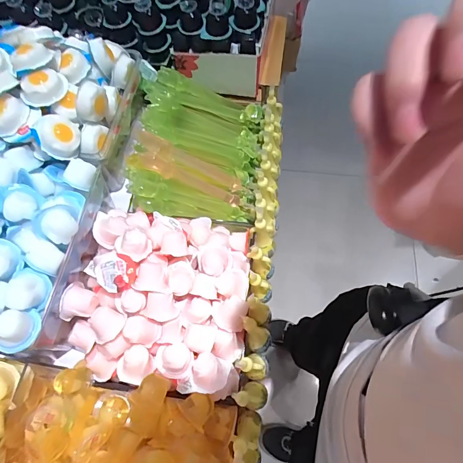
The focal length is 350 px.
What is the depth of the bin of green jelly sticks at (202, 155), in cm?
71.2
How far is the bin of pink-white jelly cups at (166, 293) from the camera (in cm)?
57.2
